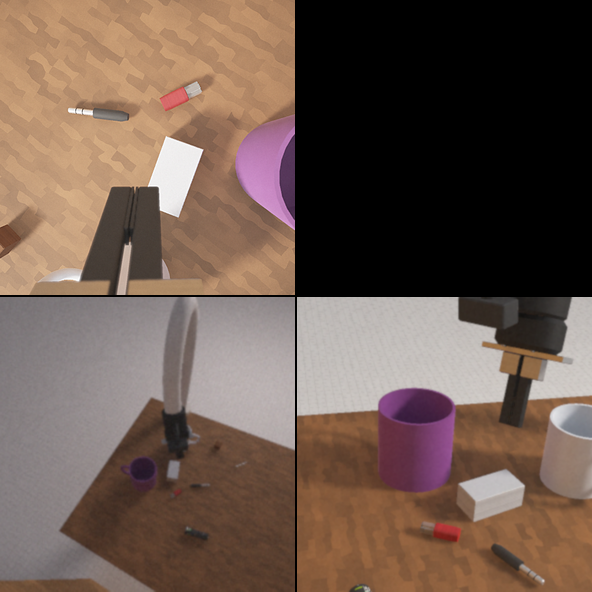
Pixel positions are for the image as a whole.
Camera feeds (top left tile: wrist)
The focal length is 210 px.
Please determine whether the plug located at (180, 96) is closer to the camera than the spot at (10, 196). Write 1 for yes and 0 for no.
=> 1
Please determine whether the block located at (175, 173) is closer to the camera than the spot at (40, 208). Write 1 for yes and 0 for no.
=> 1
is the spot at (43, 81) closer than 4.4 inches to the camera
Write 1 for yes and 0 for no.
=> 0
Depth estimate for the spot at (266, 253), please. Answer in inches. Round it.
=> 8 inches
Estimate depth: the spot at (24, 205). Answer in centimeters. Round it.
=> 25 centimeters
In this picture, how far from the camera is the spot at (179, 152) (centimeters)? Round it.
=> 19 centimeters
